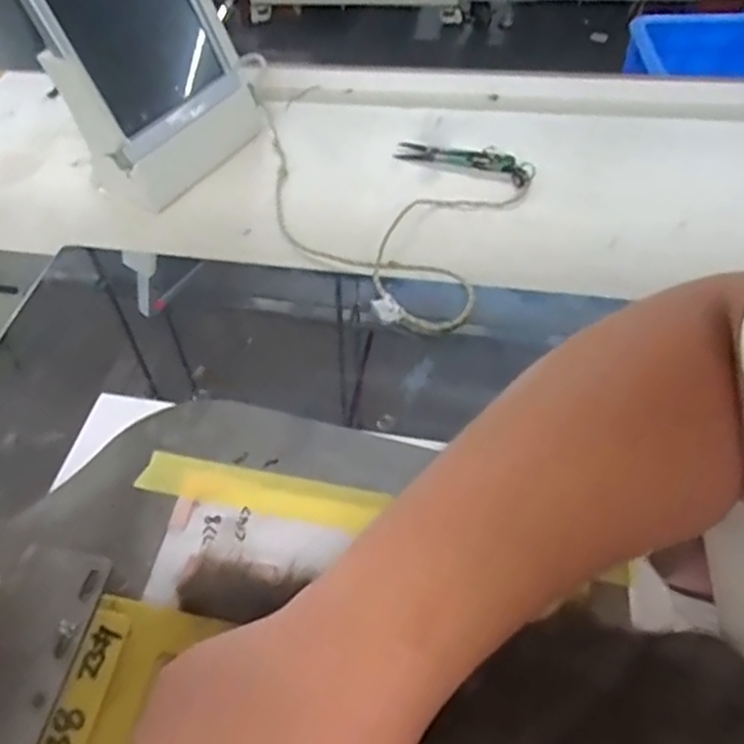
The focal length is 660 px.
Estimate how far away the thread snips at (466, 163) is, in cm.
59.5
